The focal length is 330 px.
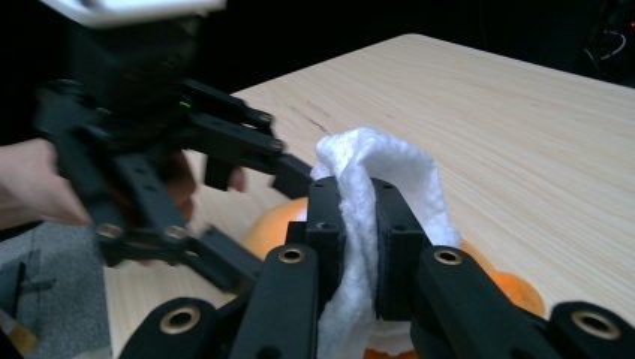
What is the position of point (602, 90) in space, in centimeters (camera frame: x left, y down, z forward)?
(-35.5, -11.0, 40.1)

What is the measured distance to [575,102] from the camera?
1.274 ft

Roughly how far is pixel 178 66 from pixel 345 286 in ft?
0.457

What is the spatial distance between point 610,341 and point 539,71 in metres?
0.526

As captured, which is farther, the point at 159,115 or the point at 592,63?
the point at 592,63

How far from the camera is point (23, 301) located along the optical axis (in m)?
1.073

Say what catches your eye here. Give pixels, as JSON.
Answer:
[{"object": "white tissue", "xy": [375, 171]}]

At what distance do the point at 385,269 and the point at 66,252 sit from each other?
1.523 metres

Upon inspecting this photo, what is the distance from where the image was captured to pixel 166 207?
13.1cm

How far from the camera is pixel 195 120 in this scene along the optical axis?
16.9cm

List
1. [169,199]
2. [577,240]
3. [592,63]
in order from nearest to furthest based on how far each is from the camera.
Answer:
[169,199] < [577,240] < [592,63]

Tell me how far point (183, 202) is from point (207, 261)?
82 millimetres

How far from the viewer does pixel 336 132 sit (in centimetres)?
39.7

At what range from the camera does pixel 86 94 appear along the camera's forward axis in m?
0.144

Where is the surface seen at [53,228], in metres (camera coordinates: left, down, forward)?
(1.092, 0.203, 1.336)

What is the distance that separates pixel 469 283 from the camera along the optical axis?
0.192ft

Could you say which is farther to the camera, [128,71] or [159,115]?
[159,115]

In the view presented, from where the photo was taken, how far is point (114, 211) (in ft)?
0.411
